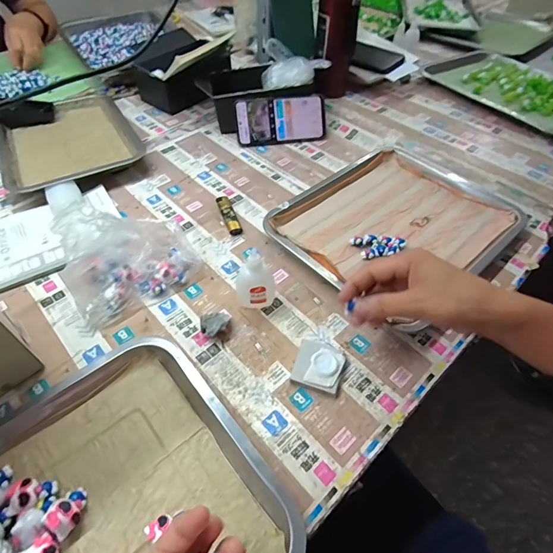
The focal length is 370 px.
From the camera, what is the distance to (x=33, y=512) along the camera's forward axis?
29.1 centimetres

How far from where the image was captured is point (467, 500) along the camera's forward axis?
2.994 feet

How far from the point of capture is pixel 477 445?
3.228 feet

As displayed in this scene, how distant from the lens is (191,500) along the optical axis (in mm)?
314

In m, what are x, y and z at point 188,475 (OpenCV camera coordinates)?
(-0.078, 0.176, 0.329)

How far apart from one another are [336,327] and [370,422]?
11.2 centimetres

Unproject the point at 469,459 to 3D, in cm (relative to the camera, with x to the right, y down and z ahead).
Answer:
(50.3, 47.7, 96.9)

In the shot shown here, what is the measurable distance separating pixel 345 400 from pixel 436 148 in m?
0.466

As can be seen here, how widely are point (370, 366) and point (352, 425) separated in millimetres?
69

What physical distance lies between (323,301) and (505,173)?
36.3cm

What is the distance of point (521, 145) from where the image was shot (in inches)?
24.06

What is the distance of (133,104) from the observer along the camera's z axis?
752mm

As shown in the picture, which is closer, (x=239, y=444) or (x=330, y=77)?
(x=239, y=444)

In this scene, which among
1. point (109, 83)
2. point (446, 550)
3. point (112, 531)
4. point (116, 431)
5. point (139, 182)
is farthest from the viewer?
point (109, 83)

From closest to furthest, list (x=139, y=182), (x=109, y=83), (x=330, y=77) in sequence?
(x=139, y=182), (x=330, y=77), (x=109, y=83)

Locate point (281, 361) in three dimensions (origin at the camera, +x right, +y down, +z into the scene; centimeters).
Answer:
(0.6, 9.3, 40.6)

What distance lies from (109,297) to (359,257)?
1.039 feet

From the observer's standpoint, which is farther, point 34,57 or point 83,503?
point 34,57

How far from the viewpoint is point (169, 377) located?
38.4 cm

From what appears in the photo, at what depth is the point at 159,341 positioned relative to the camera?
0.394 metres

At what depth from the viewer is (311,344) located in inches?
16.23

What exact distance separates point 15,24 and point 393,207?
0.871 metres
